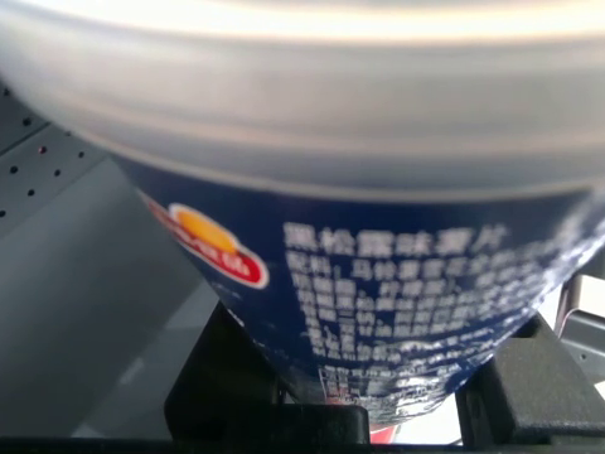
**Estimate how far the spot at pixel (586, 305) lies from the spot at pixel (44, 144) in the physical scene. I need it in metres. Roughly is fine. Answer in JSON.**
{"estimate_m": 0.52}

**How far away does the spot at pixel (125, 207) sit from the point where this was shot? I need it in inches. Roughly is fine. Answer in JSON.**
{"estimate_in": 13}

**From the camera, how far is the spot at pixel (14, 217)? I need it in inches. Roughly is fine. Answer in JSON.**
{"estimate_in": 13}

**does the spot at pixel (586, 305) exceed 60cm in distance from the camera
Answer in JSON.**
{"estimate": false}

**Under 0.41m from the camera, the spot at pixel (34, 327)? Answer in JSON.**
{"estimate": true}

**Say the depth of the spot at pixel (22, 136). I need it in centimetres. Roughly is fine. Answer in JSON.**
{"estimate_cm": 30}

